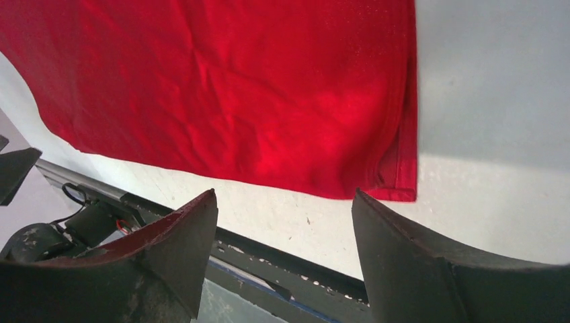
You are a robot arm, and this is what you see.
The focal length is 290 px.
the spot at (548, 87) depth from viewpoint (meters) = 0.107
camera-to-spot at (426, 268) distance (meters) = 0.070
the spot at (141, 59) depth (meters) = 0.226
further back: the spot at (34, 233) or the spot at (253, 284) = spot at (34, 233)
the spot at (521, 235) range from camera (meters) = 0.146
estimated depth of the spot at (25, 212) (meters) = 0.659
Euclidean the spot at (34, 233)–the spot at (548, 87) (meters) = 0.582
